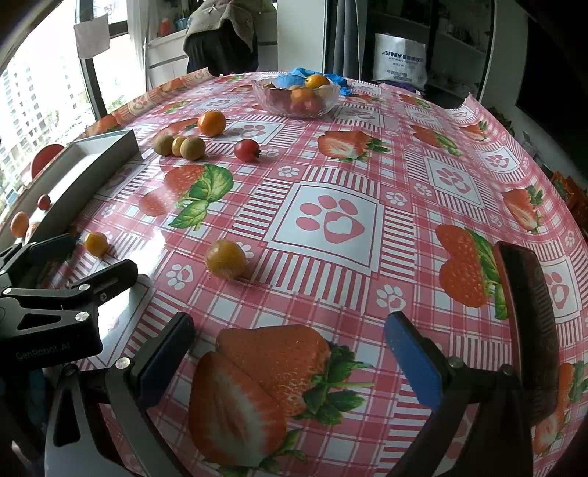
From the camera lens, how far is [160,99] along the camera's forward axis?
0.404 m

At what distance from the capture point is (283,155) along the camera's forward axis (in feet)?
0.677

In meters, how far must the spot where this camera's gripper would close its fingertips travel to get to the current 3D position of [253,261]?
0.038

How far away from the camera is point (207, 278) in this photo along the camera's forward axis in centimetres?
12.8

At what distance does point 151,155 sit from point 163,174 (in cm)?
6.7

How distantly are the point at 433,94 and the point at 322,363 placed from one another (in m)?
1.764

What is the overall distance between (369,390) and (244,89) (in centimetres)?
54.2

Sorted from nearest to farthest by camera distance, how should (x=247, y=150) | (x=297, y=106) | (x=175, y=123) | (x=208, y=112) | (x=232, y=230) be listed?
(x=232, y=230) → (x=247, y=150) → (x=208, y=112) → (x=297, y=106) → (x=175, y=123)

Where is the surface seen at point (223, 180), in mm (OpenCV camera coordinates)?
(-57, -62, 184)

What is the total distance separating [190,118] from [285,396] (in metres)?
0.385

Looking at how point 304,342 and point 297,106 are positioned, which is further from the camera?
point 297,106

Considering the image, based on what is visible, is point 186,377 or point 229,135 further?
point 229,135

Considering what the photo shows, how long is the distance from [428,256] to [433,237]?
21 millimetres

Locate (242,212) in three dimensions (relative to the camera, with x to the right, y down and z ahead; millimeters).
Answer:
(-33, -28, 159)

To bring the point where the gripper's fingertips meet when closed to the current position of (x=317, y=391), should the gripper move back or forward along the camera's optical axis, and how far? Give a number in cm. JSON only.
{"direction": "back", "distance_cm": 3.9}

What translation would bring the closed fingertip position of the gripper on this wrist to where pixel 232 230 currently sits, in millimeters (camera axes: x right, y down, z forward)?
(-39, -51, 21)

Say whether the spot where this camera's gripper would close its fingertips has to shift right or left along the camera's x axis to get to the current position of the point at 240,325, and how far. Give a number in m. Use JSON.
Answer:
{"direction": "left", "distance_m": 0.026}

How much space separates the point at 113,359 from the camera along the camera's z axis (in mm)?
93

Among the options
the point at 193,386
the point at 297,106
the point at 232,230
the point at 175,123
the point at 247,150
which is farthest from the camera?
the point at 175,123

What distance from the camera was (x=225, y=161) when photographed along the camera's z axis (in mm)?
203

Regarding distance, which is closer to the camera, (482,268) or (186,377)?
(186,377)

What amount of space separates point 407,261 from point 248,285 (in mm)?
102

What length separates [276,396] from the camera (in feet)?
0.292

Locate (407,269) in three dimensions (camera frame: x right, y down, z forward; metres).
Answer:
(0.076, 0.011, 0.130)

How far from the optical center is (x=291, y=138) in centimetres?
23.0

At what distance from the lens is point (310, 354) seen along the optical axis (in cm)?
10.1

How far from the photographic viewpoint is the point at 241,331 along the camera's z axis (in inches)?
4.28
